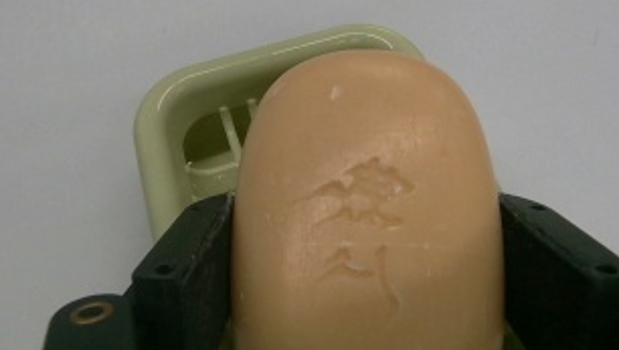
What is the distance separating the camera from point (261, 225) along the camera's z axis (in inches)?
3.19

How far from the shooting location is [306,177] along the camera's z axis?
8.1 cm

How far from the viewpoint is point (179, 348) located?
0.067 m

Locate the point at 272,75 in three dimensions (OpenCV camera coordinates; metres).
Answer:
(-0.011, -0.029, 0.132)

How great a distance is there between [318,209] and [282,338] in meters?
0.023

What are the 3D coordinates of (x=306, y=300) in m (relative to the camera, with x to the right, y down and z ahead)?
(-0.001, 0.021, 0.074)

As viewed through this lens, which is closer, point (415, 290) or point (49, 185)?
point (415, 290)

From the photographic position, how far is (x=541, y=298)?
75mm

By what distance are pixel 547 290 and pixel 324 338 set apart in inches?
1.54

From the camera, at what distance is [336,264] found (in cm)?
7.5

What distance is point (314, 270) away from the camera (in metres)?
0.075

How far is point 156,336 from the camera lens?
6.6 centimetres

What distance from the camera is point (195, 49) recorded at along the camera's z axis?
0.565ft

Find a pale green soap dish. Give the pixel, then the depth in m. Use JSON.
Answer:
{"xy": [174, 126], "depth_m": 0.125}

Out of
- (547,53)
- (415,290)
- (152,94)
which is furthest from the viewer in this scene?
(547,53)

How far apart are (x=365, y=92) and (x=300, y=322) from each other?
0.045 m

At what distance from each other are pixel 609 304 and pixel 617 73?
137 mm

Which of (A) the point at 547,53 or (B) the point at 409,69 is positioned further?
(A) the point at 547,53
